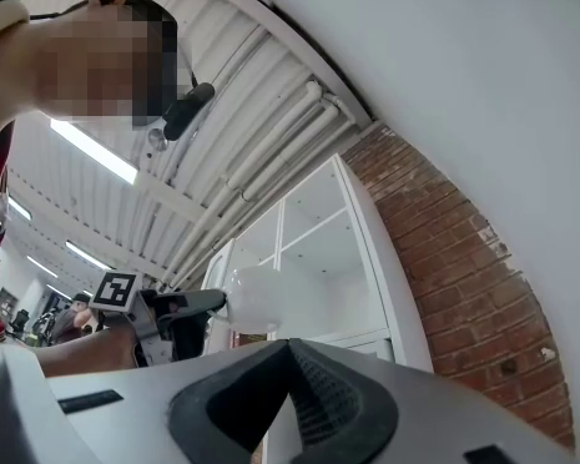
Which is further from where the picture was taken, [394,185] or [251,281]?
[394,185]

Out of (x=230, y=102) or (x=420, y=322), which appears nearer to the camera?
(x=420, y=322)

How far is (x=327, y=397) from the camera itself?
2.53 inches

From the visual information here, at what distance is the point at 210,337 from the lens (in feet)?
2.205

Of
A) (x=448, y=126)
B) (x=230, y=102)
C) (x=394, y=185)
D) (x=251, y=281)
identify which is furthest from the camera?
(x=230, y=102)

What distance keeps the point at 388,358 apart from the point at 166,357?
304mm

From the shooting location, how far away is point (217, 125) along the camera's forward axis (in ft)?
4.955

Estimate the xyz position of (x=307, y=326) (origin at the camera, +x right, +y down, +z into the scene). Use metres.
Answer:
(0.052, 0.276, 0.510)

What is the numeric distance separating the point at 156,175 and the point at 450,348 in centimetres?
257.8

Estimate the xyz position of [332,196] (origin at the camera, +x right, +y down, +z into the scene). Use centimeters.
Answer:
(18.1, -15.4, 79.4)

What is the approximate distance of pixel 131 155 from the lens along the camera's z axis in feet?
5.311

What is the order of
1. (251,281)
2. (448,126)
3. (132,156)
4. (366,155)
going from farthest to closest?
(132,156)
(366,155)
(448,126)
(251,281)

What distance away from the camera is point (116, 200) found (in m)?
2.052

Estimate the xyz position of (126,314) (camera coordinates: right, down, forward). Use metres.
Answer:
(-0.203, 0.099, 0.176)

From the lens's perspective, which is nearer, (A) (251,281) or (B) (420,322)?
(A) (251,281)

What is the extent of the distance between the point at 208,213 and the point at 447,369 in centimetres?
189.9

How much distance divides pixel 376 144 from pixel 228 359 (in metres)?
1.285

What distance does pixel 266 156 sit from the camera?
1.335m

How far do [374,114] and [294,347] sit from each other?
4.998 ft

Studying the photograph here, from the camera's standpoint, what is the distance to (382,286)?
29.7 cm

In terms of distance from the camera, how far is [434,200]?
0.601 metres

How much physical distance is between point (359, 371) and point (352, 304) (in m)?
0.554

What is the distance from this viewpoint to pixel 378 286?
0.995ft
